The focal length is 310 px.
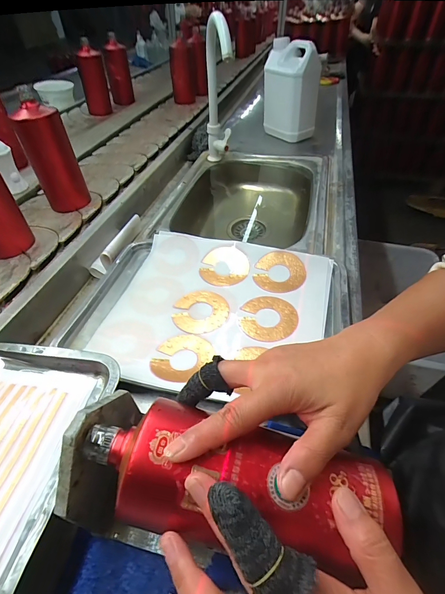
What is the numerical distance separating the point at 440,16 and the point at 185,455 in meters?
1.99

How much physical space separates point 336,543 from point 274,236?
593mm

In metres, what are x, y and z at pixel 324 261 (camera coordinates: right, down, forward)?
(0.168, -0.059, 0.515)

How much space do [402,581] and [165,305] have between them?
388mm

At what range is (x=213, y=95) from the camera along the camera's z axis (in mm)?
790

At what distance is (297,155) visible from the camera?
2.776 ft

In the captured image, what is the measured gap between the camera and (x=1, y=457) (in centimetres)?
29.3

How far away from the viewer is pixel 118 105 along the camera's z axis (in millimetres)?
1265

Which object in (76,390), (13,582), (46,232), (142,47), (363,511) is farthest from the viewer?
(142,47)

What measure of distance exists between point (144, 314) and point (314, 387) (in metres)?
0.32

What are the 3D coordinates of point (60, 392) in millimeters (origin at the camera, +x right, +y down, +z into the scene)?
(-171, 101, 333)

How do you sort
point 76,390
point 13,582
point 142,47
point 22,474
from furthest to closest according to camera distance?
point 142,47
point 76,390
point 22,474
point 13,582

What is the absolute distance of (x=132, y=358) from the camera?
407mm

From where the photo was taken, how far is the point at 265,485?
194 mm

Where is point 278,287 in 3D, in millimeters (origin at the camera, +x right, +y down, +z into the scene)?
(89, -15, 497)

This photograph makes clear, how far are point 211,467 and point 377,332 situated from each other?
0.17 meters

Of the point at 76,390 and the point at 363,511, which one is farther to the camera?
the point at 76,390

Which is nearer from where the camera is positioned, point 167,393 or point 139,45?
point 167,393

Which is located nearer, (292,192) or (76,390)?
(76,390)

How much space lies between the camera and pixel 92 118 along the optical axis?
1.20m

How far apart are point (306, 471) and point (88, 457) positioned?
152 mm

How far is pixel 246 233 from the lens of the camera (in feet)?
2.37

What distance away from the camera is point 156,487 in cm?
19.4
